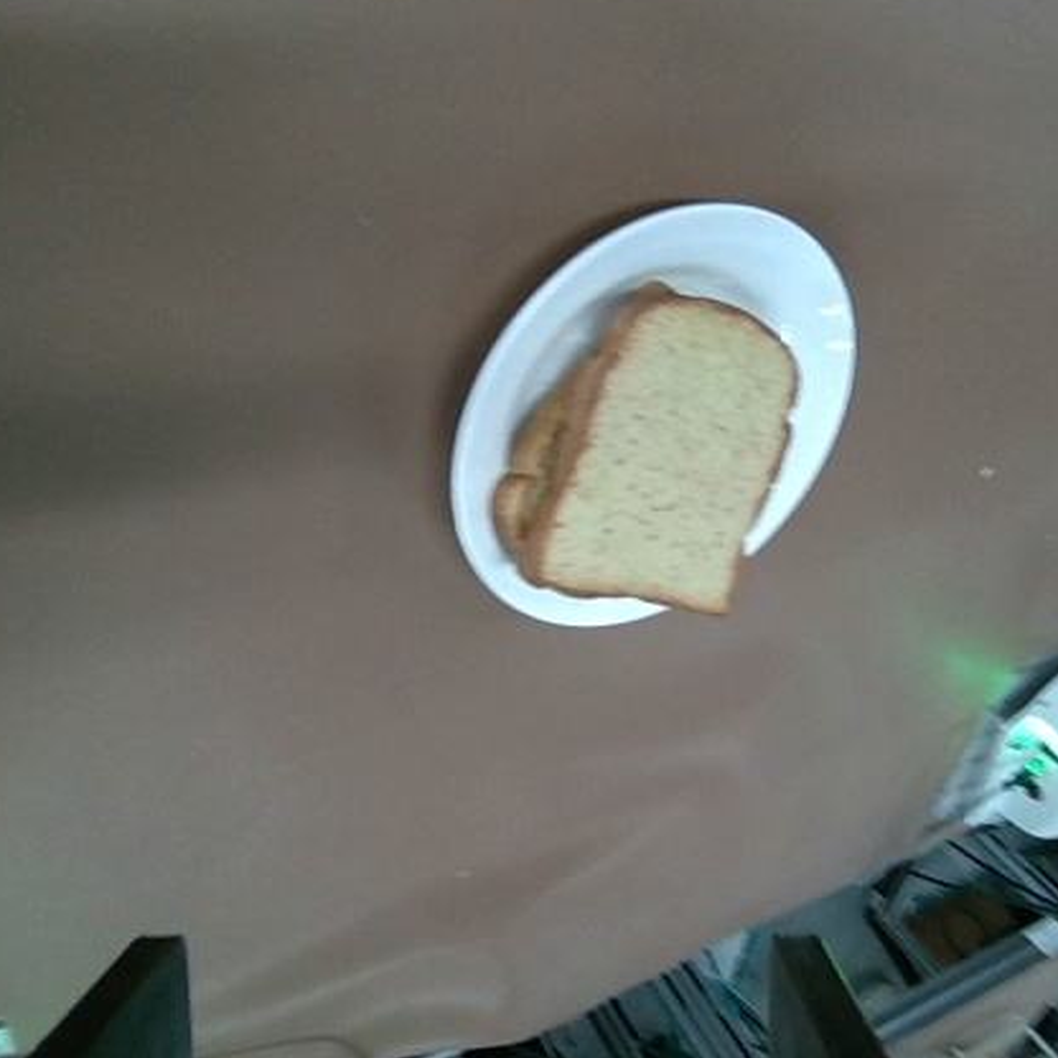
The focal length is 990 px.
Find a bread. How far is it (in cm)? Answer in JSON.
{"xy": [642, 497], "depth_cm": 44.8}
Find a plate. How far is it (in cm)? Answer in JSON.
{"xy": [743, 255], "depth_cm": 44.3}
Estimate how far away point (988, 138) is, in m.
0.508
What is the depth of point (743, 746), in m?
0.739
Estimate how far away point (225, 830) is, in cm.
52.4
